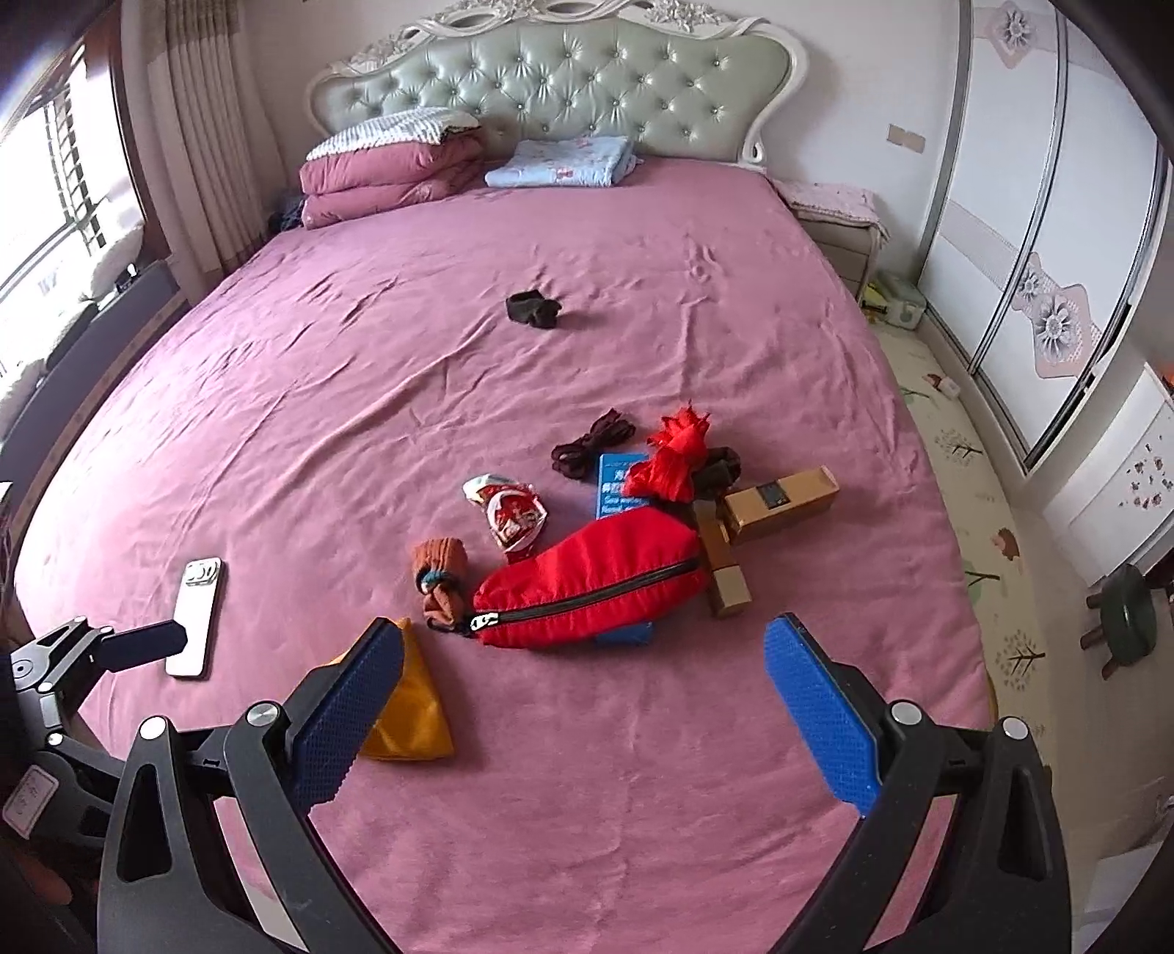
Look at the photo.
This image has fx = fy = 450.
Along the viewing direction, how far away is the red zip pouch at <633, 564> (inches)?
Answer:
13.6 inches
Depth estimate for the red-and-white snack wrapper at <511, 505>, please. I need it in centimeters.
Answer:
42.3 centimeters
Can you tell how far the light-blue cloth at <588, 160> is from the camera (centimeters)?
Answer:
122.5 centimeters
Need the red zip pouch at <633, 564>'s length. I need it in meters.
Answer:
0.189 meters
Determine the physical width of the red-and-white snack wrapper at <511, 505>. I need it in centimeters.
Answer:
5.5 centimeters
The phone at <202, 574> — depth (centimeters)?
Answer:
39.9 centimeters
